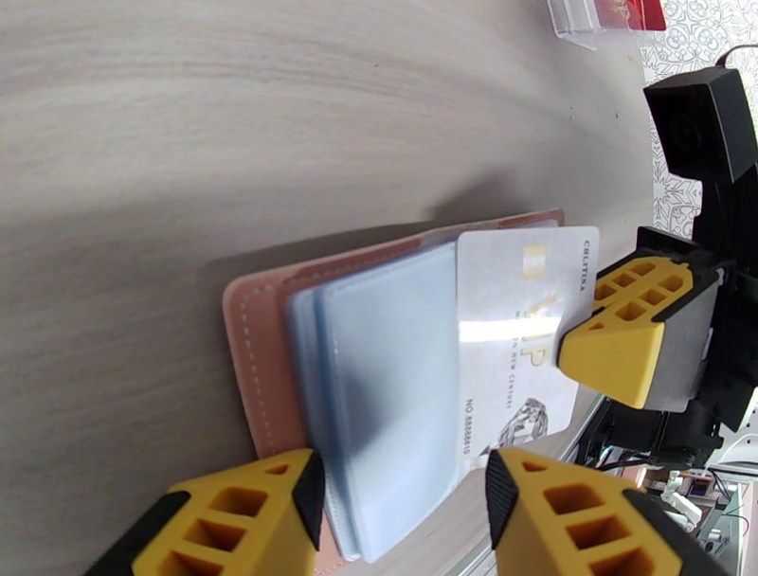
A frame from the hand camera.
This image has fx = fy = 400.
<question>Is the white plastic card at <515, 322> located right or left of the gripper in the camera view?</question>
<answer>right</answer>
<question>Horizontally, is the gripper to the left or right of the pinkish-brown leather-like card holder at <251, 361> in the frame?</question>
<answer>right</answer>
<question>hey, quick one: if someone slid the pinkish-brown leather-like card holder at <251, 361> over to the white plastic card at <515, 322>, would it be getting closer to the camera or farther from it?</question>
<answer>farther</answer>
